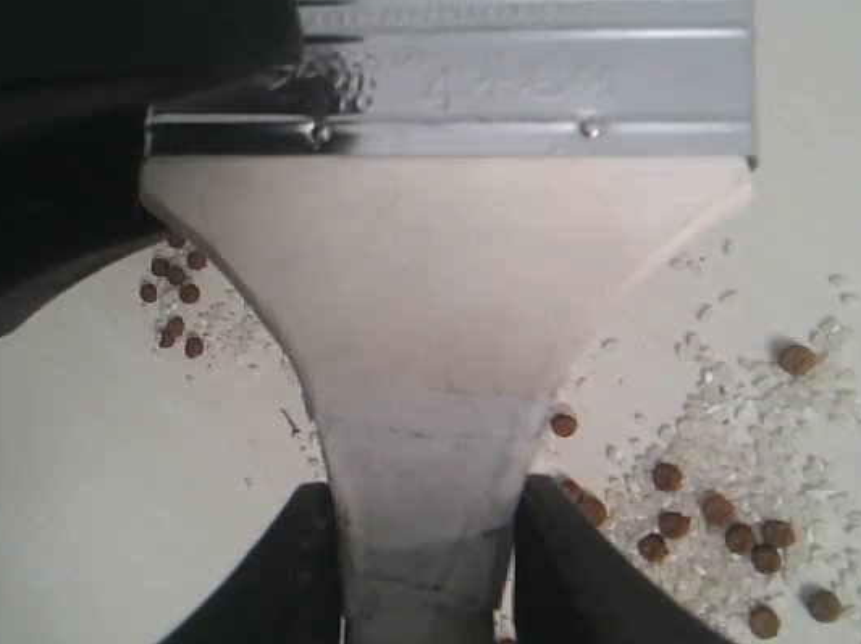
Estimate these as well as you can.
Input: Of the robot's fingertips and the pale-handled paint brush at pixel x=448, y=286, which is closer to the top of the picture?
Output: the pale-handled paint brush at pixel x=448, y=286
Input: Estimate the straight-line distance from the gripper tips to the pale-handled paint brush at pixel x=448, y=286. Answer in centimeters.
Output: 5
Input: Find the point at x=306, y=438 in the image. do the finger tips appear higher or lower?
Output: lower
